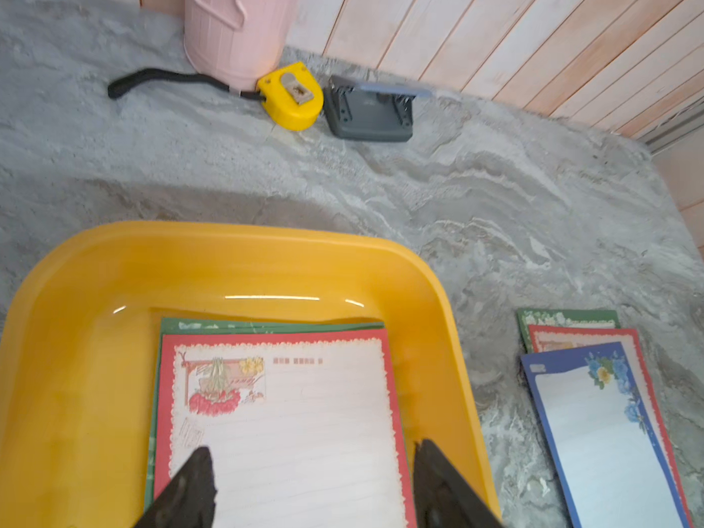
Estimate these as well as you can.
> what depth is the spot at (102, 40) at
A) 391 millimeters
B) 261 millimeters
B
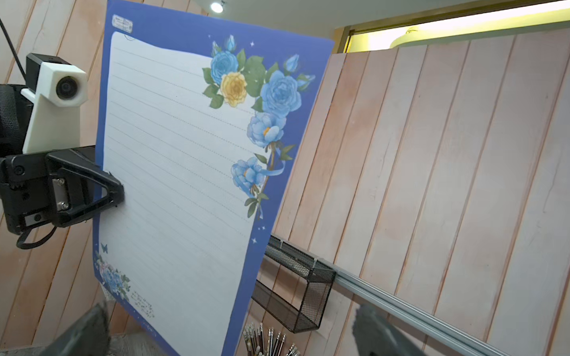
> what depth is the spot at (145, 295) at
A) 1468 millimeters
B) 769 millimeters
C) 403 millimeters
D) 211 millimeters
D
